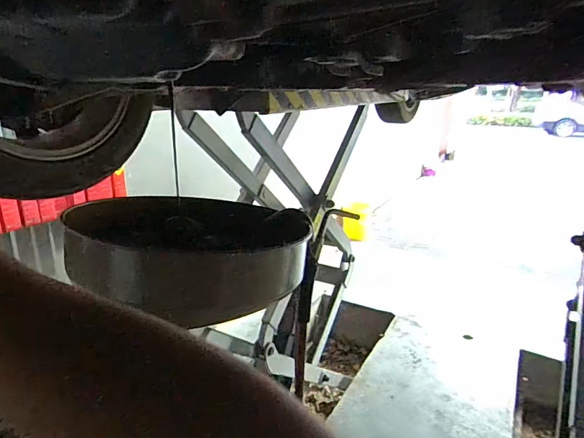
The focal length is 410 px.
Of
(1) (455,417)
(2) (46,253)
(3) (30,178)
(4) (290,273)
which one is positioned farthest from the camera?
(1) (455,417)

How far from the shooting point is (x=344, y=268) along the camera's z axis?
2502 mm

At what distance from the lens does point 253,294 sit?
0.650 metres

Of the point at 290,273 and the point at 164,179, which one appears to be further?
the point at 164,179

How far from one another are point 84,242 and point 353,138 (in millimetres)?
1733

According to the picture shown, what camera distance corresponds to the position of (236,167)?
190.1 cm

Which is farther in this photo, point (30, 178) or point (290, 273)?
point (30, 178)

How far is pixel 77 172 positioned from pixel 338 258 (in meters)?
1.736

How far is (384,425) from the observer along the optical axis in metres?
2.139

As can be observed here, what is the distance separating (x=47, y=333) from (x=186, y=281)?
43.4cm

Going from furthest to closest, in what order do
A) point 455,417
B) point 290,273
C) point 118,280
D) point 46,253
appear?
1. point 455,417
2. point 46,253
3. point 290,273
4. point 118,280

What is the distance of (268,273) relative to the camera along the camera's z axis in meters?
0.651

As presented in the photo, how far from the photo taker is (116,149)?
1.047 m

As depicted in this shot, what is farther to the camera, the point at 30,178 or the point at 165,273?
the point at 30,178

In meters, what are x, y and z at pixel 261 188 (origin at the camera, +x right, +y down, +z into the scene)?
(-0.151, -0.153, 2.038)

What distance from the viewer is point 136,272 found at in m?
0.612

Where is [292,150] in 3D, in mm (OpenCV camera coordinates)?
(0, -400, 2375)

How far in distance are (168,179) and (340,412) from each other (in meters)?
1.500

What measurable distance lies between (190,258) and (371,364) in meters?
2.124

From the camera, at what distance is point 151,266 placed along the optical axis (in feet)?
2.032

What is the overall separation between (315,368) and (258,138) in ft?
4.296

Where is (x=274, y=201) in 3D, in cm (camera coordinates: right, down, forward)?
(-9.2, -9.0, 208.2)

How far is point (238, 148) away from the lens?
1.944 m
